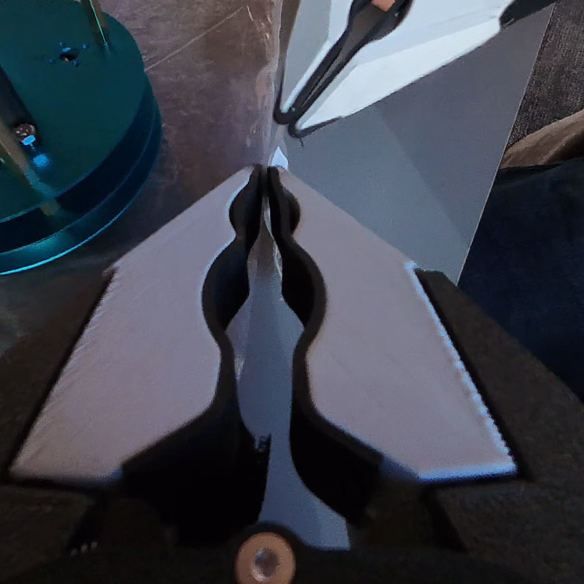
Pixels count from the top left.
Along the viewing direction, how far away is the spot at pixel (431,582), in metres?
0.06 metres
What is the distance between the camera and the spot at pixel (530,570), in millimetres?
60 millimetres
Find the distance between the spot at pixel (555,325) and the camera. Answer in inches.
13 inches
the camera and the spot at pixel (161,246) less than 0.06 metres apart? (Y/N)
N
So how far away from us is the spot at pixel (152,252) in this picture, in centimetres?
10 centimetres
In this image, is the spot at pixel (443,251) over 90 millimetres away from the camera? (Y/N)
Y
